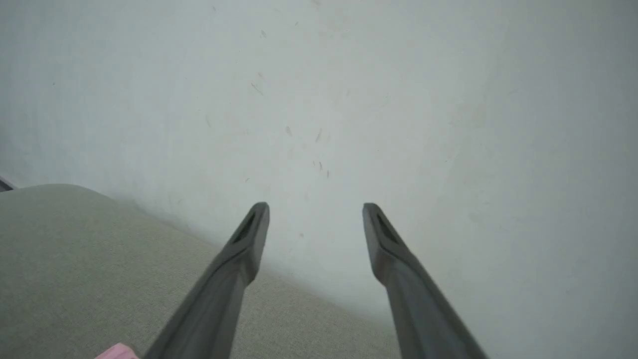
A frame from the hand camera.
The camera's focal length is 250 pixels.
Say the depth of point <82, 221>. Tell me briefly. Point <82, 221> is at a depth of 18 in.
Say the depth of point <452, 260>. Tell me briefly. Point <452, 260> is at a depth of 17 in.
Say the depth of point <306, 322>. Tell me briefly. Point <306, 322> is at a depth of 15 in.
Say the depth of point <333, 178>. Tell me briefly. Point <333, 178> is at a depth of 18 in.
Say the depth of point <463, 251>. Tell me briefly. Point <463, 251> is at a depth of 17 in.
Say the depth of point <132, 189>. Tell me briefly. Point <132, 189> is at a depth of 26 in.
